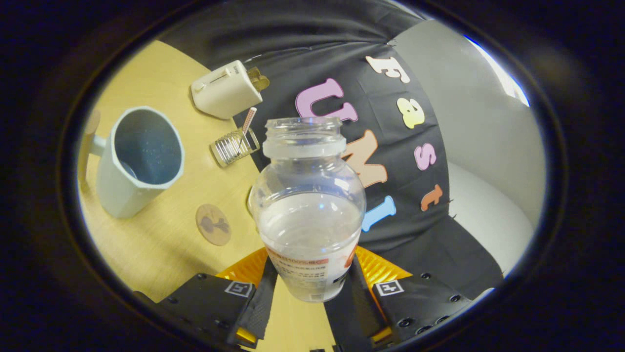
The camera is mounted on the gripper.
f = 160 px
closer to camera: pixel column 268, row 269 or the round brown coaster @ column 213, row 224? Pixel column 268, row 269.
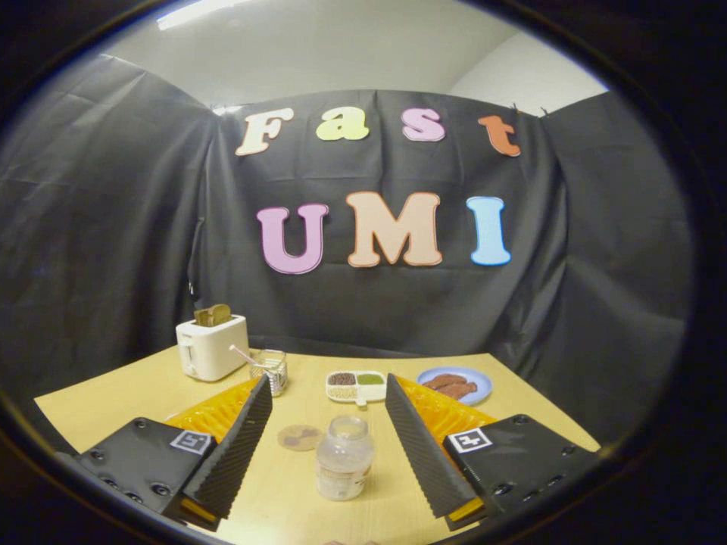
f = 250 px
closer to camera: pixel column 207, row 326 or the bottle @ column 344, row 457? The bottle @ column 344, row 457.
